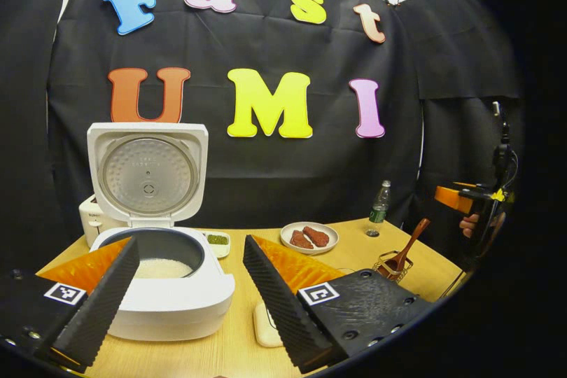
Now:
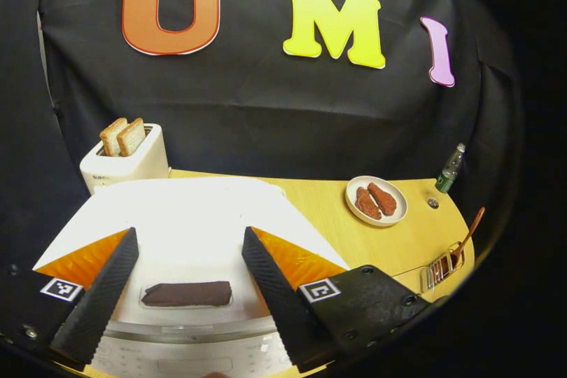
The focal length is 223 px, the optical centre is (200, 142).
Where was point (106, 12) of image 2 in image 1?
[99, 96]
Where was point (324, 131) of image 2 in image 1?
[264, 192]
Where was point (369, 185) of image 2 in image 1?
[304, 228]
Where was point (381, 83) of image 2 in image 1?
[311, 148]
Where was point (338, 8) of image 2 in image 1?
[272, 92]
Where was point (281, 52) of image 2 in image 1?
[226, 134]
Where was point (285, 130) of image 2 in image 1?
[231, 193]
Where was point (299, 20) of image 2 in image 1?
[239, 108]
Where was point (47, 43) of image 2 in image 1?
[51, 113]
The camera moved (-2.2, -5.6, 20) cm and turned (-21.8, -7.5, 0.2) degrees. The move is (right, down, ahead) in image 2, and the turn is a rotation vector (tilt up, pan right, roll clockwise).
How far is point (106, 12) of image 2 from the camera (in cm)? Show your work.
In image 1: (99, 96)
Lens distortion: too large to triangulate
Depth: about 49.7 cm
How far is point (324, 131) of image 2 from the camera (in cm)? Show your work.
In image 1: (264, 192)
Lens distortion: too large to triangulate
Depth: about 59.8 cm
